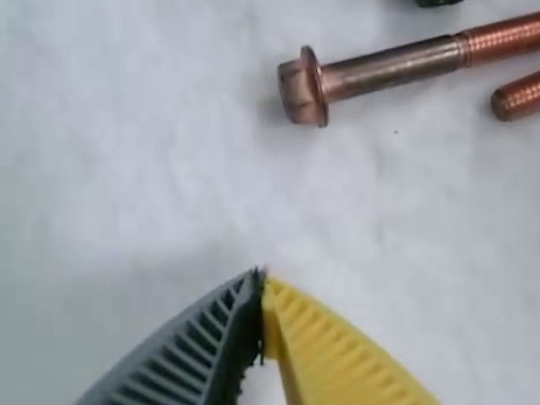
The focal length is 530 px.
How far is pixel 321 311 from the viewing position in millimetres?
112

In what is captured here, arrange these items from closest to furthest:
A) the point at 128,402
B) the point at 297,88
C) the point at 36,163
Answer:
the point at 128,402 → the point at 297,88 → the point at 36,163

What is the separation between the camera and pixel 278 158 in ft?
0.465

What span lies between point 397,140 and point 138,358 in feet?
0.276

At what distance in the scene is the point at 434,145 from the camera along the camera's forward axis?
138 mm

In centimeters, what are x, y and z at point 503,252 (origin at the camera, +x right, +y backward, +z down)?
(6.0, -13.4, 1.3)

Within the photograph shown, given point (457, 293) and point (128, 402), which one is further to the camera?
point (457, 293)

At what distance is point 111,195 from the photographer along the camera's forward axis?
0.145 meters

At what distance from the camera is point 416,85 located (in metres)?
0.140

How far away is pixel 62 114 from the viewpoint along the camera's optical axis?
148 millimetres

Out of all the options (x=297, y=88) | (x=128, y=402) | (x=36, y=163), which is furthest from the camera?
(x=36, y=163)

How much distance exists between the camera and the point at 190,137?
0.144 metres

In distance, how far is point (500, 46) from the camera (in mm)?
130

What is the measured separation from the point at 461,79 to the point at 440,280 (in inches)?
2.11

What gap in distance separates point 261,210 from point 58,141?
0.059 meters

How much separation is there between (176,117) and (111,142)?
19mm

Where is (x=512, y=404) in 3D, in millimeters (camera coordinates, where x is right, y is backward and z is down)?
(61, -130, 51)

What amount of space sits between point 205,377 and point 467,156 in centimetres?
8.8

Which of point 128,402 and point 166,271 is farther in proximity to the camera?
point 166,271

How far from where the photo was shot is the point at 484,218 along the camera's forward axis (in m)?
0.135

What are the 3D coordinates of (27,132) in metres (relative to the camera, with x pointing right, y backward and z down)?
(-0.066, -0.149, -0.019)

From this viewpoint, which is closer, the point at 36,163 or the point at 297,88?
the point at 297,88

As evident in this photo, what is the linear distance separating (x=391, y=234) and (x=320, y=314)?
0.123 ft
